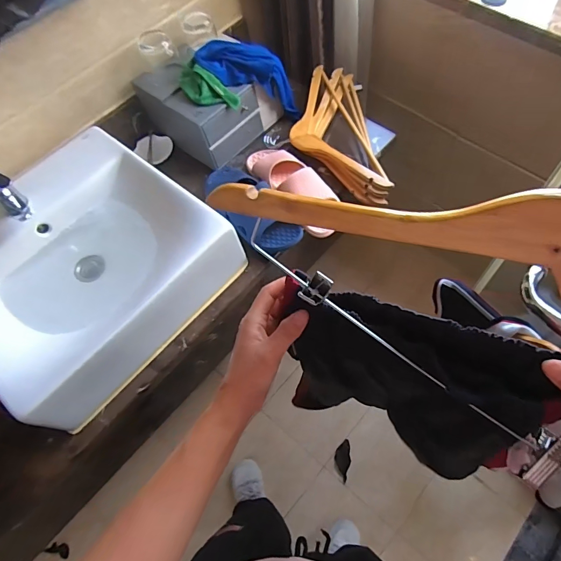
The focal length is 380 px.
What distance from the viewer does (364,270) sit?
1639mm

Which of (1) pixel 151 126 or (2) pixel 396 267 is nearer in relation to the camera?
(1) pixel 151 126

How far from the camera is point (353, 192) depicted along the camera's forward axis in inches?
34.76

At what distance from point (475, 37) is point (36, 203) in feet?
3.27

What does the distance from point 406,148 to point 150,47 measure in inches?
29.48

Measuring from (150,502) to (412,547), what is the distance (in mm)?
1119

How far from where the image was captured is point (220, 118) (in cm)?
90.7

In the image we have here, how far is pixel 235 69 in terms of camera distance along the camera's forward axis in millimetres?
921

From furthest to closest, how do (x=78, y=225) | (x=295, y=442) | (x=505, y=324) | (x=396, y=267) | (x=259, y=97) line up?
(x=396, y=267), (x=295, y=442), (x=259, y=97), (x=78, y=225), (x=505, y=324)

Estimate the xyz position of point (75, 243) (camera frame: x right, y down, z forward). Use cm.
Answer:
(-41.3, -6.9, 85.1)

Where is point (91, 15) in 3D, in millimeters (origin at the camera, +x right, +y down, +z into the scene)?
(-361, -512, 858)

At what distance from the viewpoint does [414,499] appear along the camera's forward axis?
3.677ft

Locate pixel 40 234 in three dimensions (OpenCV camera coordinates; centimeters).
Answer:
(-46.2, -8.3, 82.3)

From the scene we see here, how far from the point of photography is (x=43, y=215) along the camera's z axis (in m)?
0.83

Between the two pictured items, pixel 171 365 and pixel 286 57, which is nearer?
pixel 171 365

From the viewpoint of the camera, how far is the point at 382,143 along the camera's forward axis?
95.5 centimetres

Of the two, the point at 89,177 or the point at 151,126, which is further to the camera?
the point at 151,126

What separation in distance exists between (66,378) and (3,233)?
0.34m

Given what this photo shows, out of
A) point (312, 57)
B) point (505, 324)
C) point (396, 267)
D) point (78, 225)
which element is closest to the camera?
point (505, 324)

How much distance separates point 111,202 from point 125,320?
0.31m

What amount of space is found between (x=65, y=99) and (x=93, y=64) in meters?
0.10

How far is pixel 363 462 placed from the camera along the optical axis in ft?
3.92

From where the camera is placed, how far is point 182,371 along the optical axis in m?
0.79
